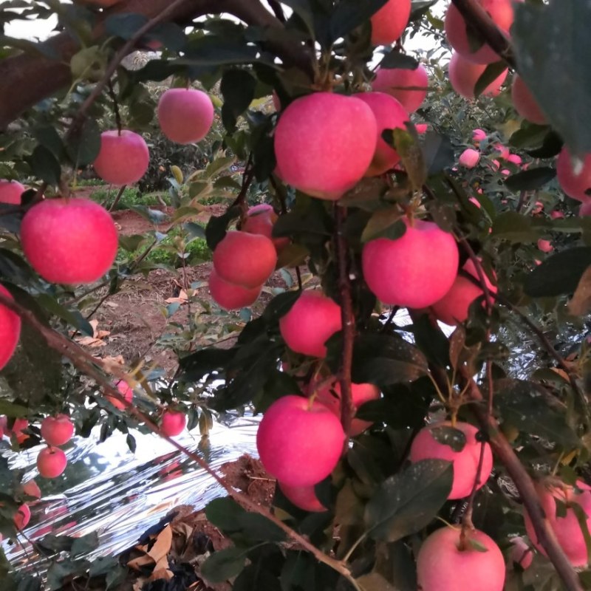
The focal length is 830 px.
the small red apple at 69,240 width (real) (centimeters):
8.2
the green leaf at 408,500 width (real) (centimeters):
5.0
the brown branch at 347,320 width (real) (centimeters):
1.0
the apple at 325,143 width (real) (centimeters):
8.3
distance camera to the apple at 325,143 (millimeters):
634
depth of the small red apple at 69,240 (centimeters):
68.3
